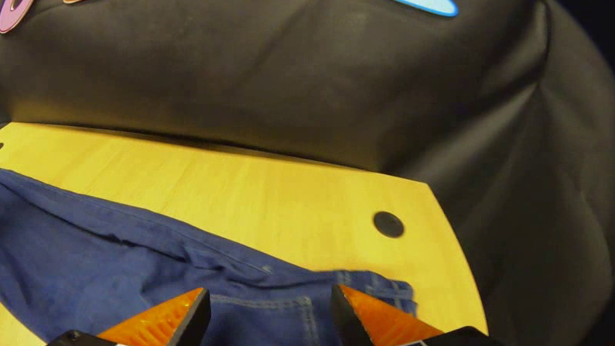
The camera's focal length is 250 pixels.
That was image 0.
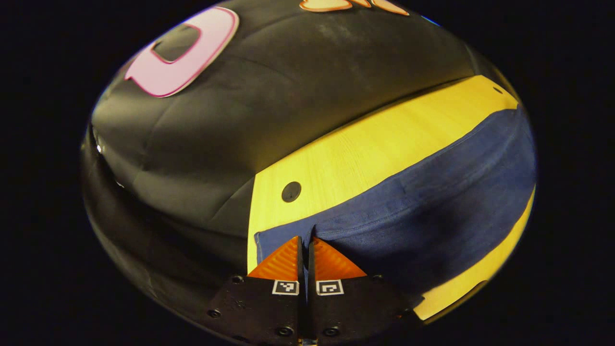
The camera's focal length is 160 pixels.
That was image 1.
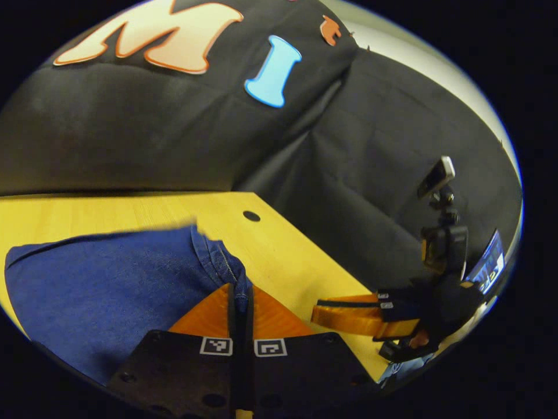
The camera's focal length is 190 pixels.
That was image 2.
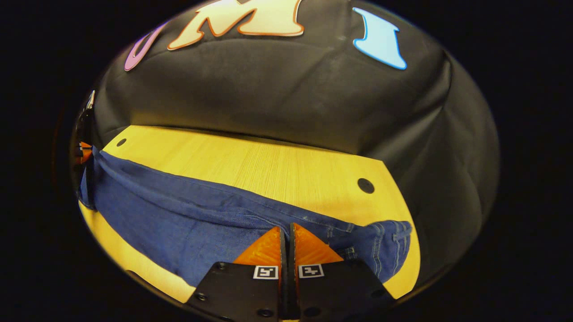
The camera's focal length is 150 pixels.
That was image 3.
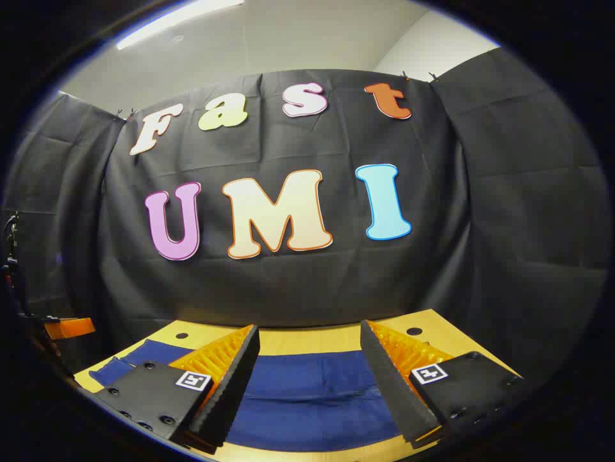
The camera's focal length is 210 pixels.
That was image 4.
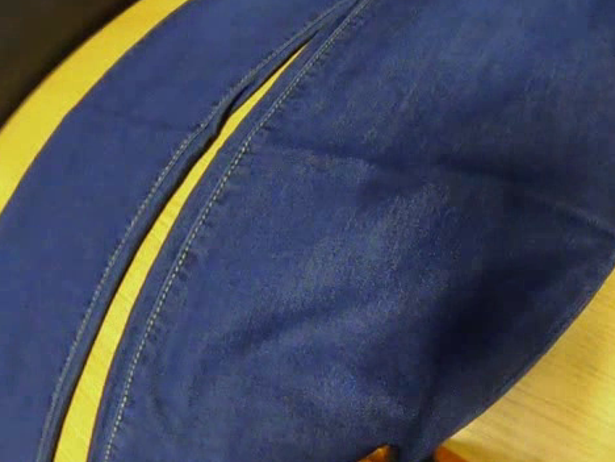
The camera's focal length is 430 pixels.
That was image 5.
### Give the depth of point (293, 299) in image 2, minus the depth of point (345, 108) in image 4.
-460 millimetres

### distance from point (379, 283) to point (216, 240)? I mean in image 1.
702 millimetres

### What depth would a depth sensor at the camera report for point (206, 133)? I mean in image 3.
377 millimetres

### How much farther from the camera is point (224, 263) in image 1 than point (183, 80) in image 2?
236 millimetres

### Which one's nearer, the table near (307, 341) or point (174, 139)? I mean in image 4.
the table near (307, 341)

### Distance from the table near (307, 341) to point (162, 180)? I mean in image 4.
958 millimetres

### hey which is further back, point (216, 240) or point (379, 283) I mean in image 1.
point (216, 240)

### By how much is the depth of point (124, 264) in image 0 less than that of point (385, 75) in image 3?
52 millimetres

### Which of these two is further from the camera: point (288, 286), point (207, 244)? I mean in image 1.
point (207, 244)

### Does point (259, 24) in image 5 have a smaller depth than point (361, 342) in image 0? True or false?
false

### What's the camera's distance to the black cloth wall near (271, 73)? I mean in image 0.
323 millimetres

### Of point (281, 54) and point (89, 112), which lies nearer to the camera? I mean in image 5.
point (281, 54)

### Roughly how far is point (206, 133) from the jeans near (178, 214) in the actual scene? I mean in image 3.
297 millimetres

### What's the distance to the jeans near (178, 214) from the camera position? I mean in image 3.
168 millimetres

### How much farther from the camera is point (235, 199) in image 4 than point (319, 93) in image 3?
461 millimetres

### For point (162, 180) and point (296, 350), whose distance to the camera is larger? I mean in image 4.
point (162, 180)

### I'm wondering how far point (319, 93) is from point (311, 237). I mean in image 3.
320 millimetres

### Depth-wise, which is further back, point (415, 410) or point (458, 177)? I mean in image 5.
point (458, 177)

